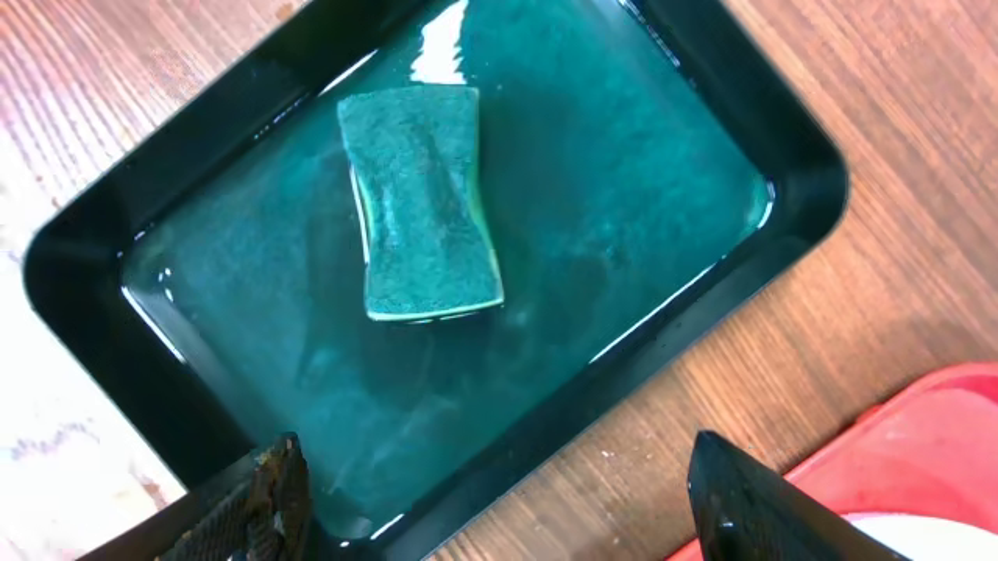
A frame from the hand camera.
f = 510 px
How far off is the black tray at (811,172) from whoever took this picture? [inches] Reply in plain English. In this image, the depth of the black tray at (811,172) is roughly 8.0 in.
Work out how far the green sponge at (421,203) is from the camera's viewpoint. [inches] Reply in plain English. The green sponge at (421,203) is at a depth of 7.8 in.
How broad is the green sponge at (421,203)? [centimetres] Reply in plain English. The span of the green sponge at (421,203) from edge to edge is 4.9 cm.
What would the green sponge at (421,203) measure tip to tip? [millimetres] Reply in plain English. Measured along its longest side, the green sponge at (421,203) is about 91 mm.
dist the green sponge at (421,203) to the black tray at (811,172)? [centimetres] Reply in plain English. The real-world distance between the green sponge at (421,203) and the black tray at (811,172) is approximately 15.8 cm.
